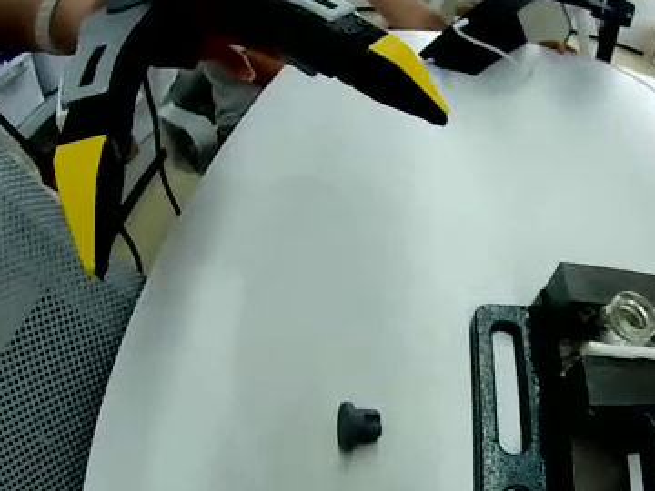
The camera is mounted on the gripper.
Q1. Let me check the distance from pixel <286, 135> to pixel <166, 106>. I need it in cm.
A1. 77.9

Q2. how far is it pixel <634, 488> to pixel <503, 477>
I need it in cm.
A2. 5.2

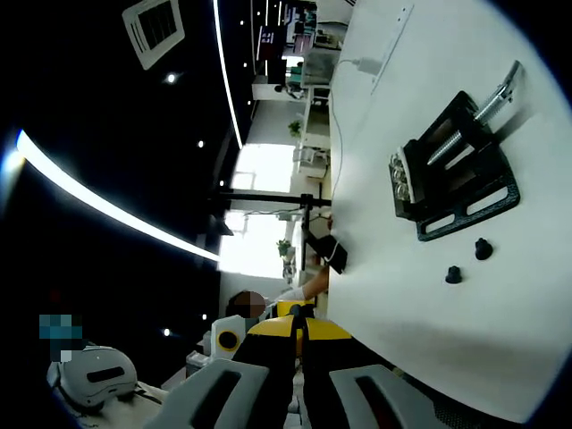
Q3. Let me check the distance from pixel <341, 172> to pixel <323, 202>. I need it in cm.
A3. 36.2

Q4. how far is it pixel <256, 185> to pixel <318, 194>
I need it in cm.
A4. 160.1

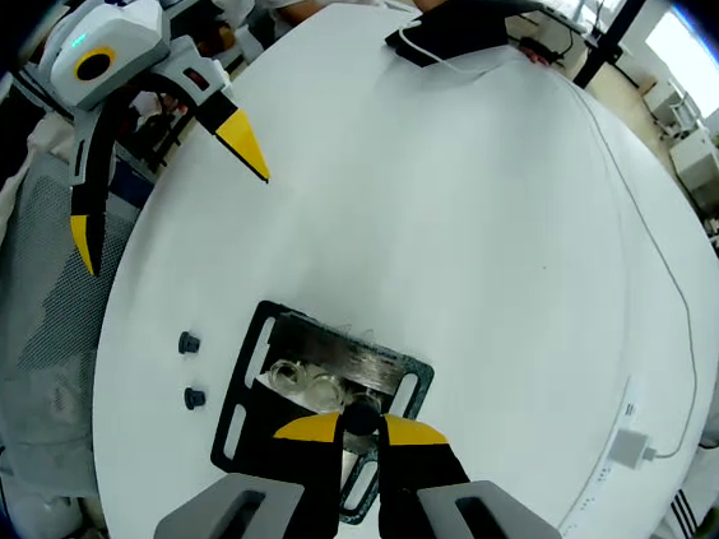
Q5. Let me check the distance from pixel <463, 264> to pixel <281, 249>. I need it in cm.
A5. 14.2

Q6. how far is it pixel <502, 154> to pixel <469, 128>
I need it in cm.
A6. 4.3

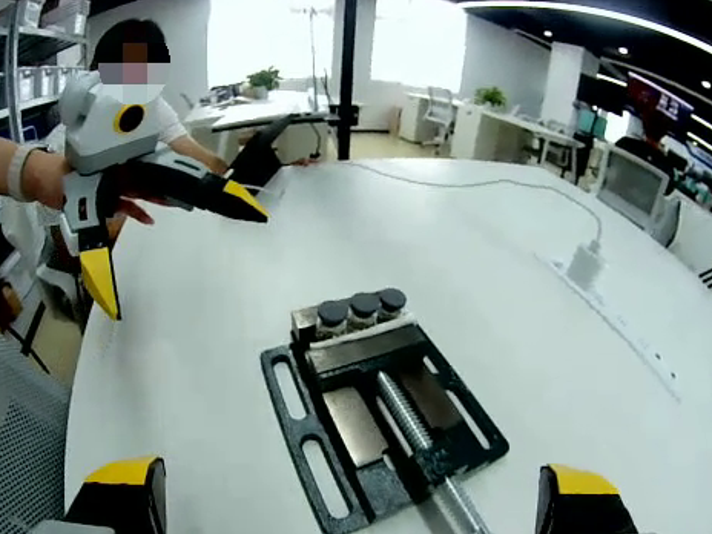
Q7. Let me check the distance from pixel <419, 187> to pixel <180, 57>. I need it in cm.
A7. 412.6

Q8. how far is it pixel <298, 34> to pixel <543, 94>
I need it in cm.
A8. 421.1

